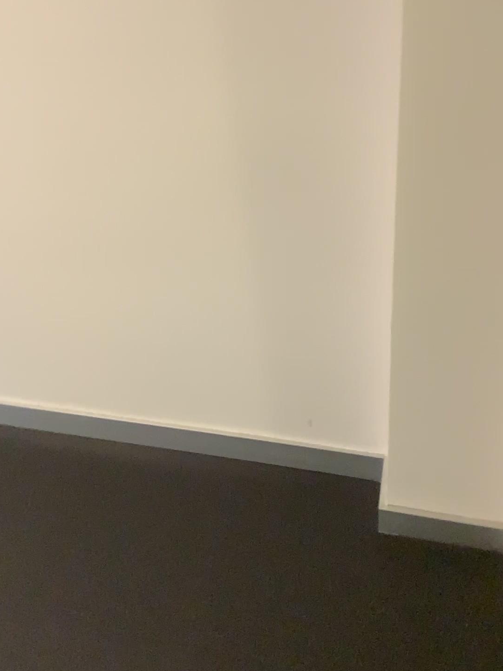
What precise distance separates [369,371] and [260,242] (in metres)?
0.35

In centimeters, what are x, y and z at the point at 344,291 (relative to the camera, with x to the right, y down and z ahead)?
(17, -8, 132)

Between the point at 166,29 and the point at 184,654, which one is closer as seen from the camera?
the point at 166,29

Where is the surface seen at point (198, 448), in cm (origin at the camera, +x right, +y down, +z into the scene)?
(-12, 26, 172)

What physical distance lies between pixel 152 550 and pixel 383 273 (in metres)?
0.76

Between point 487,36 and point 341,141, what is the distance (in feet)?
1.02

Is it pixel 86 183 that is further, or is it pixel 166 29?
pixel 86 183

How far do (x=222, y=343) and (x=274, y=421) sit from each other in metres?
0.23

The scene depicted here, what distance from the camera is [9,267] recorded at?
4.96 ft

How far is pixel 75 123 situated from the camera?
1236 mm

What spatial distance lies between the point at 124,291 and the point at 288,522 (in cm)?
59

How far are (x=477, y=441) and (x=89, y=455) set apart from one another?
2.98 feet

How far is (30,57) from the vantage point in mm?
1176

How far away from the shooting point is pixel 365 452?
1.59 m

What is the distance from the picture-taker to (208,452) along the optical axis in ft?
5.64

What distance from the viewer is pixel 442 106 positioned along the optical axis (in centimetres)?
92

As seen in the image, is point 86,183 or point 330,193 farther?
point 86,183

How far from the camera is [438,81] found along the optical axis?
898 mm

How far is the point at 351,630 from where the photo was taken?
1.38m

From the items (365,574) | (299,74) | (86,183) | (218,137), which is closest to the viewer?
(299,74)

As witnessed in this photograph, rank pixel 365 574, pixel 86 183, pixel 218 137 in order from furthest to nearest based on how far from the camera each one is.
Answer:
pixel 365 574
pixel 86 183
pixel 218 137

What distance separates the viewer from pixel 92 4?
109 cm

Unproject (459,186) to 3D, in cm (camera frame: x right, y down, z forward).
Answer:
(28, -20, 99)
